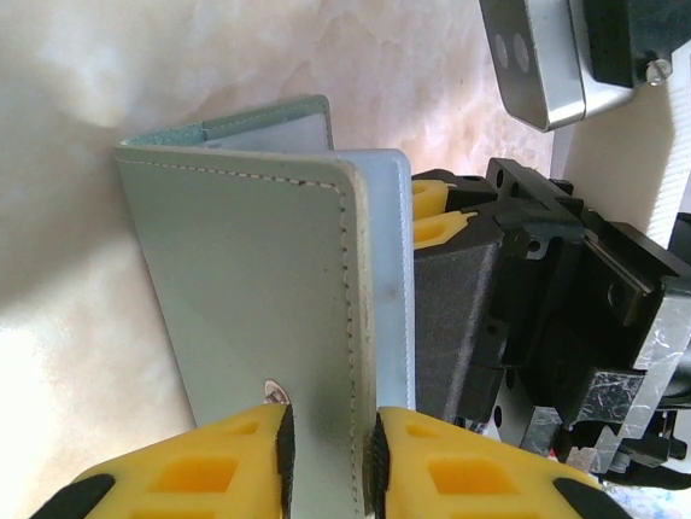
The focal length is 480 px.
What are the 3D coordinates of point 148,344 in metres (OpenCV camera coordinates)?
(-0.056, 0.024, 0.133)

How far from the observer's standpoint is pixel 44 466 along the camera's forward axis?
4.47 inches

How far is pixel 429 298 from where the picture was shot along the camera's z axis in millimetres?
118

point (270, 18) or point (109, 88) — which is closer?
point (109, 88)

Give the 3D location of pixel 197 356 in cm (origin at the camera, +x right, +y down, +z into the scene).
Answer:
(-4.0, 2.6, 12.8)

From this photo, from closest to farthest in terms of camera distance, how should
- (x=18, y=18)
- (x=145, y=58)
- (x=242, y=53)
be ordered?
(x=18, y=18) → (x=145, y=58) → (x=242, y=53)

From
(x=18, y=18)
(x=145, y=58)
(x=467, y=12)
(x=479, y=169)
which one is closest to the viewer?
(x=18, y=18)

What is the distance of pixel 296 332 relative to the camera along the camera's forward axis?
0.091 meters

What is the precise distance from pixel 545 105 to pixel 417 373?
3.00 inches

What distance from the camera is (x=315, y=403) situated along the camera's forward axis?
0.096 meters

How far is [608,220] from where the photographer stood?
14.0 centimetres

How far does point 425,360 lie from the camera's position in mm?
126

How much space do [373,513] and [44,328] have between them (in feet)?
0.278

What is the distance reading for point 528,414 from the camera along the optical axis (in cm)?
12.8

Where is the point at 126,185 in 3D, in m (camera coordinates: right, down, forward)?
(-0.054, -0.018, 0.113)

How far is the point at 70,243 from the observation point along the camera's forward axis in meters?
0.109

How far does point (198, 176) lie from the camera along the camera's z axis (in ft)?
0.304

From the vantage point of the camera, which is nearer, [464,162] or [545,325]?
[545,325]

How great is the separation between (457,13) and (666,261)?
208mm

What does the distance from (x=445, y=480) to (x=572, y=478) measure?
0.057 feet

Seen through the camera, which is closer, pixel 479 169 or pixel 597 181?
pixel 597 181

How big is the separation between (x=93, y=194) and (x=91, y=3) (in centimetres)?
4.3

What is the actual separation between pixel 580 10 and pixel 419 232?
64mm
